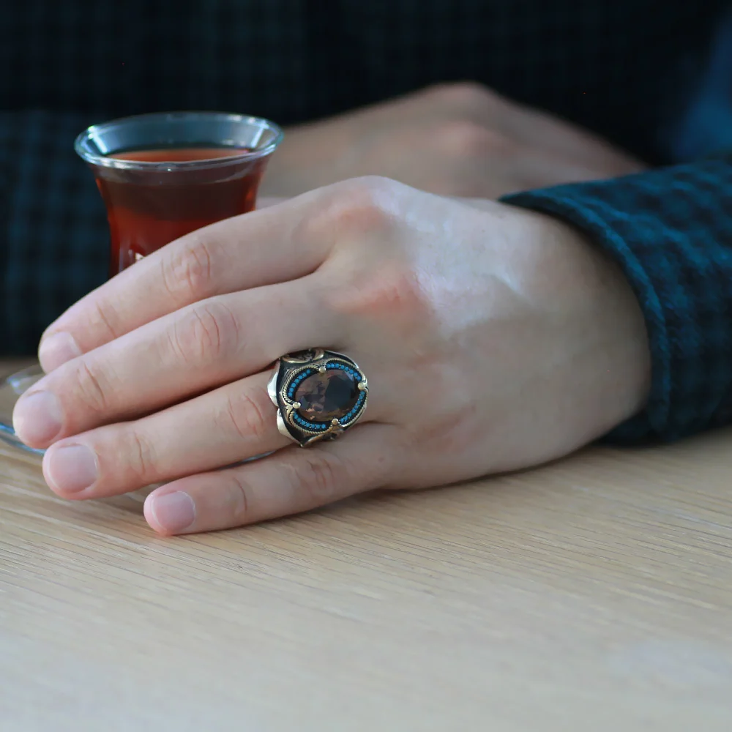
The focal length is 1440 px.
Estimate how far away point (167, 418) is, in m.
0.372
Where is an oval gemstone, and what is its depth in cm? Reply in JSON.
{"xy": [327, 395], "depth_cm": 36.8}
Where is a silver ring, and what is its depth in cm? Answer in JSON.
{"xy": [317, 395], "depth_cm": 36.8}
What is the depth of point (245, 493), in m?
0.369
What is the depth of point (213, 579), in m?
0.345
